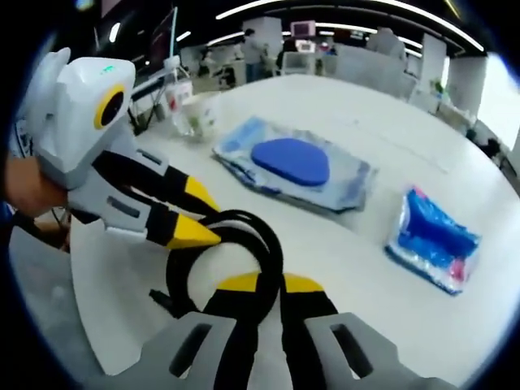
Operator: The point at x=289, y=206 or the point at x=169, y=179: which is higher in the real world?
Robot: point at x=169, y=179
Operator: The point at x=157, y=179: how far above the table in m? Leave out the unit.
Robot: 0.067
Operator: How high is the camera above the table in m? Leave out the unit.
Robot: 0.141
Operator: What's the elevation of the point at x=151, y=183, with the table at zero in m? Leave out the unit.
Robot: 0.065
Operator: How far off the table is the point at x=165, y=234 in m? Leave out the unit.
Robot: 0.052
